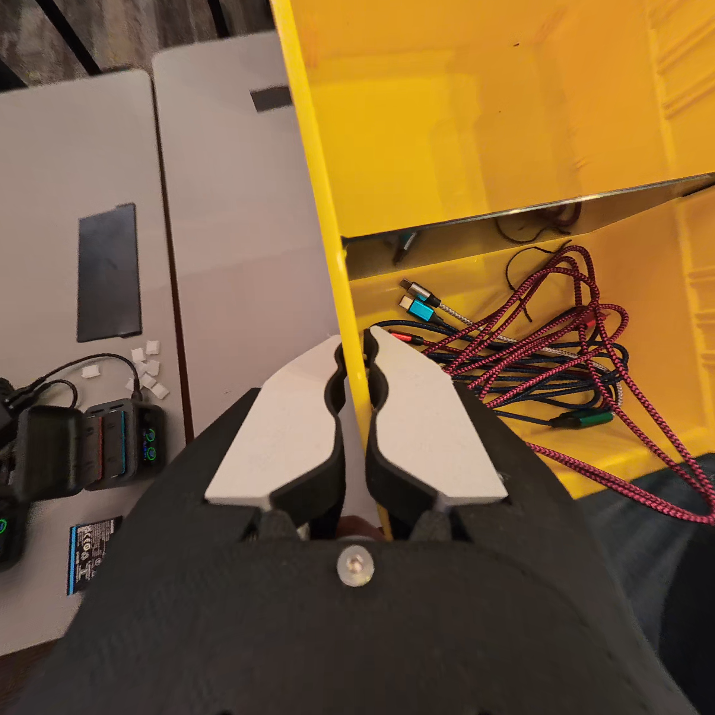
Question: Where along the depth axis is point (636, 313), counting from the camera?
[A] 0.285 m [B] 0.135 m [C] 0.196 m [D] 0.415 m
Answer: [C]

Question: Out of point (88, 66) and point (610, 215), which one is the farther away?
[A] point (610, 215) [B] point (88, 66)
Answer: [B]

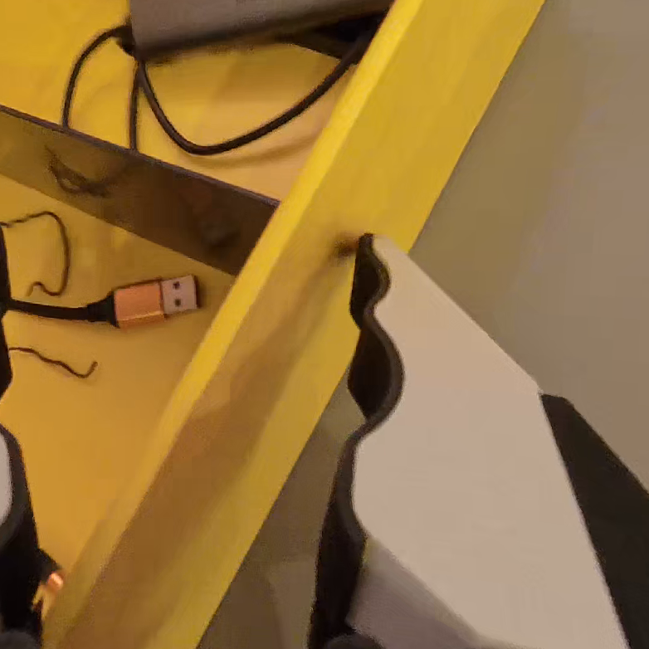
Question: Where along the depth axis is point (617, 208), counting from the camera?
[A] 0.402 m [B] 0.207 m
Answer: [B]

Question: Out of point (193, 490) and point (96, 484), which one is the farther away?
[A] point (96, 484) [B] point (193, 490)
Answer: [A]

